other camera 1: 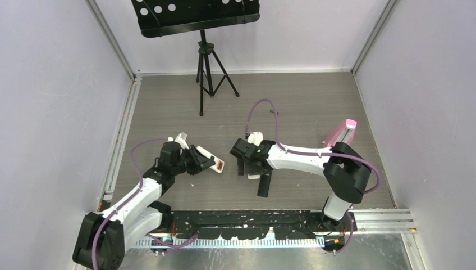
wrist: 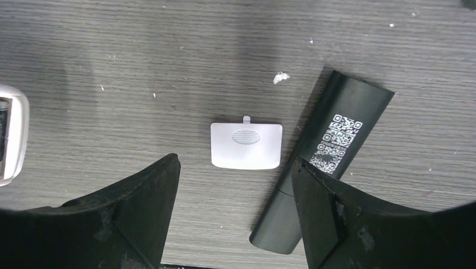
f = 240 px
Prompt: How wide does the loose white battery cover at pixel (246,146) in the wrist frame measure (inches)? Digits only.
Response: 1.9

